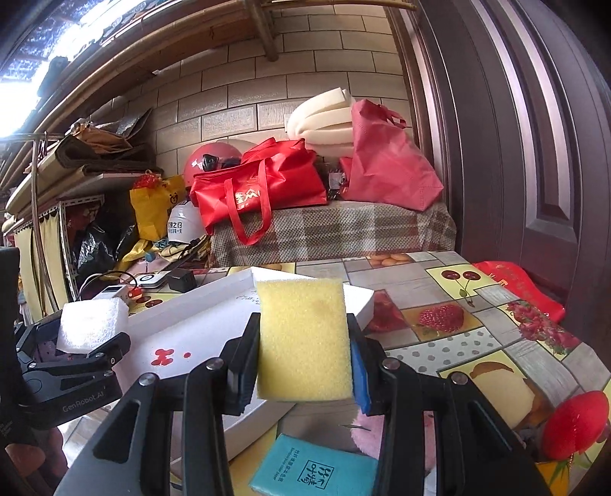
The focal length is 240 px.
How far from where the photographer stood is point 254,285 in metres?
0.45

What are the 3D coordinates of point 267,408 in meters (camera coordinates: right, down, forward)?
(-0.027, 0.113, 0.150)

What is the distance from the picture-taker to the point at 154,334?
295 mm

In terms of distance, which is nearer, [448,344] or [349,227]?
[448,344]

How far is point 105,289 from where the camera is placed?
1.237ft

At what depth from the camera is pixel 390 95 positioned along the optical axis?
2.679ft

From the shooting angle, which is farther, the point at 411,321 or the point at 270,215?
the point at 270,215

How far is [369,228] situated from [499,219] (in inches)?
18.33

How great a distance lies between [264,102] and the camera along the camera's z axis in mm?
865

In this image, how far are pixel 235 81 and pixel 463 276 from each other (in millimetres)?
1153

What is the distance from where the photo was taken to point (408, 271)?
44.1 centimetres

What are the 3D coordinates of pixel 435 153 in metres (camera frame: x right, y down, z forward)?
(0.449, -0.355, 0.650)

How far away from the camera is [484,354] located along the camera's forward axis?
0.20 m

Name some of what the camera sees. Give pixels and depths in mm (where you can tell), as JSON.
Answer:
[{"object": "pink plush", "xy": [365, 435], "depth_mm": 115}, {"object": "teal pack", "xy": [315, 471]}, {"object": "yellow sponge", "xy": [304, 338], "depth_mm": 93}]

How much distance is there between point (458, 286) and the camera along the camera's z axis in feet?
1.17

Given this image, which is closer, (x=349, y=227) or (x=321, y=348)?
(x=321, y=348)

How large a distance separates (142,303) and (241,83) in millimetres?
1000

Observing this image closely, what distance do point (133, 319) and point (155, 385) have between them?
0.30 meters
